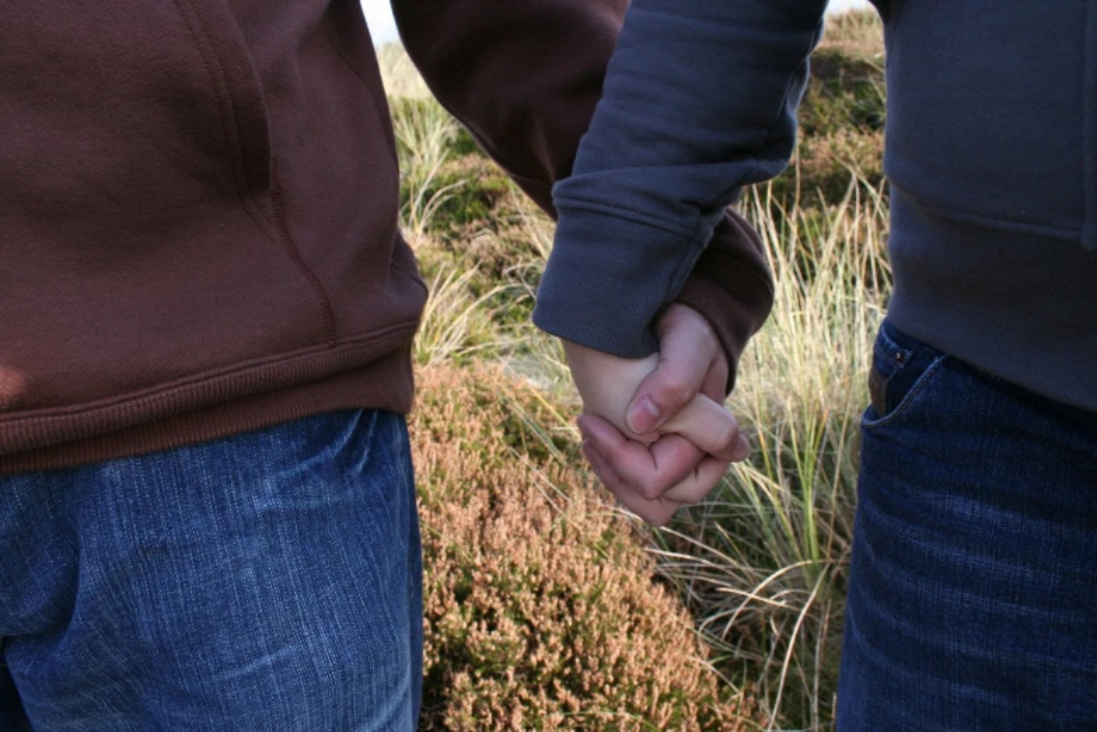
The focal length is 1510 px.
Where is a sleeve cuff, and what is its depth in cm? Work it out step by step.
Position in the image: (611, 281)
Edge pixels: (538, 327), (684, 236)
Size in the image = √((684 − 538)² + (327 − 236)²) = 172 px
Real size ≈ 9.0 cm
Distance from the camera = focal length × real size ÷ size in the image = 1510 × 9.0 ÷ 172 = 79.0 cm
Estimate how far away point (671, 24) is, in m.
0.763
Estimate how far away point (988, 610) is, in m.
0.743
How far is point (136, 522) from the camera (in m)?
0.729
